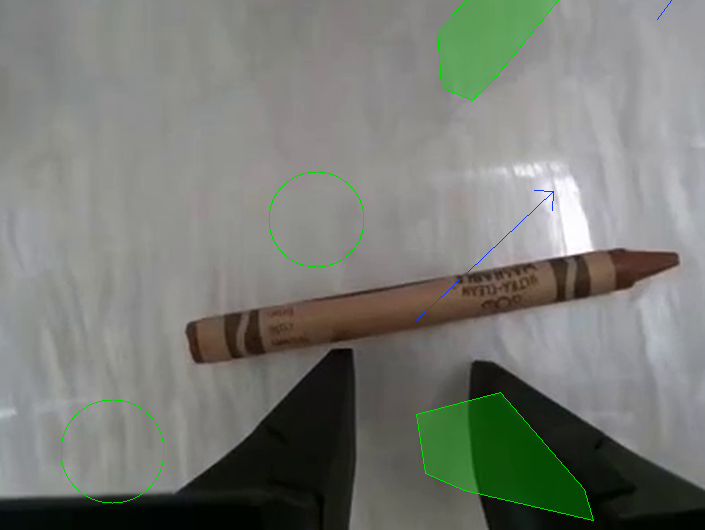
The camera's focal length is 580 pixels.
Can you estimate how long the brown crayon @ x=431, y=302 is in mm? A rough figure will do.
92 mm
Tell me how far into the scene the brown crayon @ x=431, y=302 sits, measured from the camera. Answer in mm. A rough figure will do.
108 mm
